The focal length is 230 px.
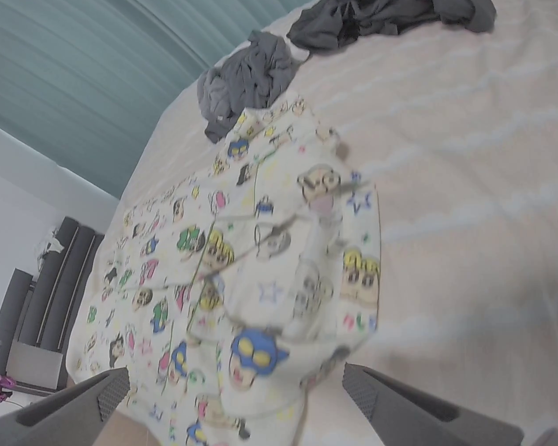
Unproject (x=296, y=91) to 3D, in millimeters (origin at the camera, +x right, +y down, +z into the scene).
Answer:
(39, -237, 397)

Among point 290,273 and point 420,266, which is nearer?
point 420,266

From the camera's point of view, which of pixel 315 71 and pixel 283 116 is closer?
pixel 283 116

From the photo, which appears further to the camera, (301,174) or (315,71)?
(315,71)

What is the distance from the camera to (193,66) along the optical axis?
50.68 inches

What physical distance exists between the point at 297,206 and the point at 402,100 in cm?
19.0

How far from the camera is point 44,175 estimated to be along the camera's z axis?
4.606 feet

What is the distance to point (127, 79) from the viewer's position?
126.6 cm

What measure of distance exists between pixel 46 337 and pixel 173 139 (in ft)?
6.028

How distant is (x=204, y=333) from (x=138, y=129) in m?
1.968

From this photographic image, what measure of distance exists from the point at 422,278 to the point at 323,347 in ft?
0.280

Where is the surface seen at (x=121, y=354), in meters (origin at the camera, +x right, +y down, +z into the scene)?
(-0.240, 0.202, 0.261)

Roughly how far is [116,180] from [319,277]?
2.462 meters

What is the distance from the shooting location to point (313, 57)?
1.472 feet

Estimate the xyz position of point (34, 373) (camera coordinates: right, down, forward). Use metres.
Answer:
(-2.000, 1.212, 0.932)

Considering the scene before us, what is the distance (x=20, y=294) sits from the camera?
970 mm

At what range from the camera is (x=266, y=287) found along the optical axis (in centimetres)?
21.1

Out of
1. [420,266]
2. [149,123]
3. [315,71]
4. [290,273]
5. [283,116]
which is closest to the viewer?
[420,266]

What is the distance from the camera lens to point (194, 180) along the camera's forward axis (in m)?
0.415

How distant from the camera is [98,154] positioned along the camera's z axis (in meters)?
1.652

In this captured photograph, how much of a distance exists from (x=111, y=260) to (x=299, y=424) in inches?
23.86

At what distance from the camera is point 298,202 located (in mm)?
215

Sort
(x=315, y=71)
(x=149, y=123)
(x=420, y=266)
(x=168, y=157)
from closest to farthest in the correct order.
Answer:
1. (x=420, y=266)
2. (x=315, y=71)
3. (x=168, y=157)
4. (x=149, y=123)
